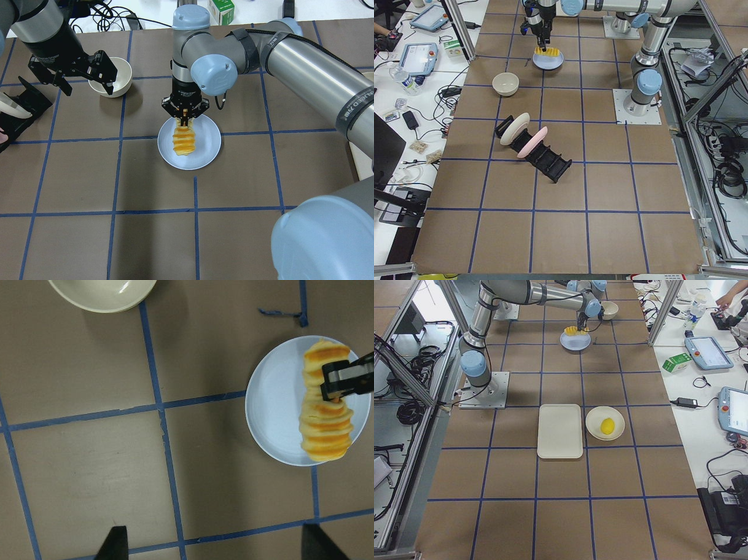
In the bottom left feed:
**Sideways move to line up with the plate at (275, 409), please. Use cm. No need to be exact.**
Right by 12 cm.

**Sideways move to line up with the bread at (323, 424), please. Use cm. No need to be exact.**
Right by 15 cm.

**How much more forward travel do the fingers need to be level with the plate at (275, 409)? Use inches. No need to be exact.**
12 in.

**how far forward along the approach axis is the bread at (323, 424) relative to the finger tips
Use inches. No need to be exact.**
8 in.

